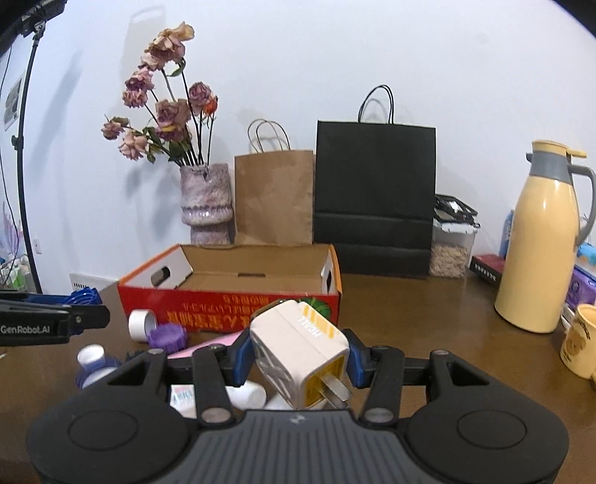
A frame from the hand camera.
1. Depth reading at the point at x=63, y=291, in mm?
1086 millimeters
2. Depth reading at the point at x=215, y=189, in mm?
618 millimeters
3. Depth reading at the point at x=409, y=56, in mm?
496 millimeters
4. Depth reading at the point at x=338, y=237, in mm?
580 millimeters
5. Depth reading at the point at x=103, y=263, in mm?
933 millimeters
6. Depth reading at the point at x=522, y=308, in mm?
343 millimeters
7. distance camera the point at x=264, y=340
[mm]
116 millimeters
8. If I drew a straight line from the point at x=409, y=56 to the point at x=103, y=263, how long would it be, in mm?
1271 millimeters
